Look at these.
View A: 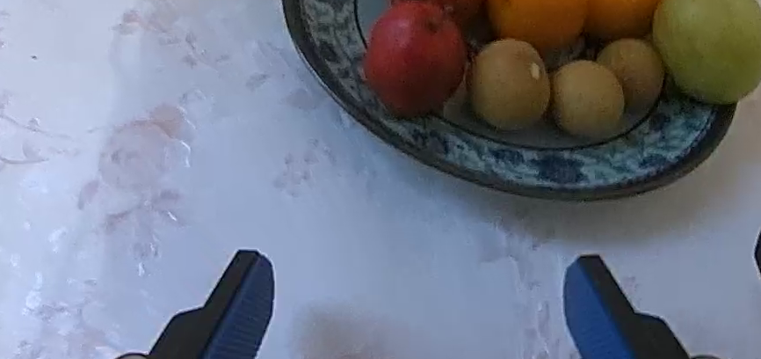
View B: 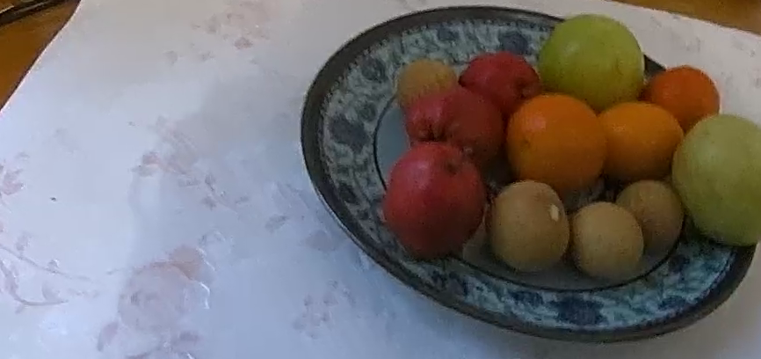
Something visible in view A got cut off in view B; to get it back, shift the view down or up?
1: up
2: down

2

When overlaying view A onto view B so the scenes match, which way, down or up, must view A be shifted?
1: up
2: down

2

